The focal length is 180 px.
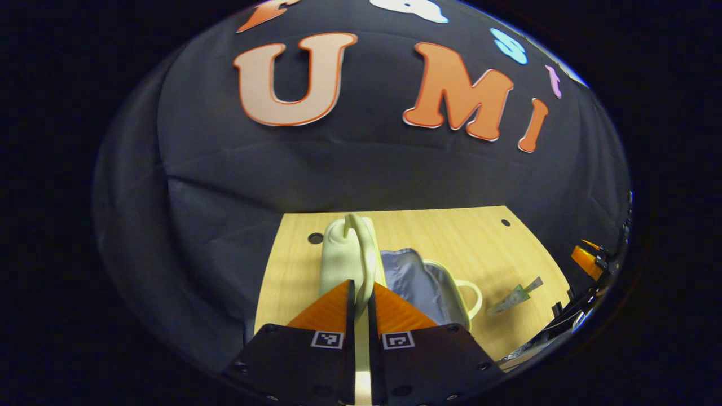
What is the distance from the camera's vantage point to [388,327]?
0.070 metres

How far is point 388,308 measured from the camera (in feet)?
0.291

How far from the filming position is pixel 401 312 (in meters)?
0.083

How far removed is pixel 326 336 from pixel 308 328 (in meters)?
0.013

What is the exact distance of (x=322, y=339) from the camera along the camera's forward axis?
0.055 meters

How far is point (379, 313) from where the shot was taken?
8.5 cm

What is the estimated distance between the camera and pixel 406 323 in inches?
2.86

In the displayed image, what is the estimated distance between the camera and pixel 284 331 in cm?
5.6

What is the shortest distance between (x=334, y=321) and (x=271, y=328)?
0.032 m

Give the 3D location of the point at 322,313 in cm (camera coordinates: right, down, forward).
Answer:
(-2.0, 6.4, 7.9)

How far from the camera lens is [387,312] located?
0.085 metres

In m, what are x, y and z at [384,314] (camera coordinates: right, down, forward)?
(0.014, 0.068, 0.083)
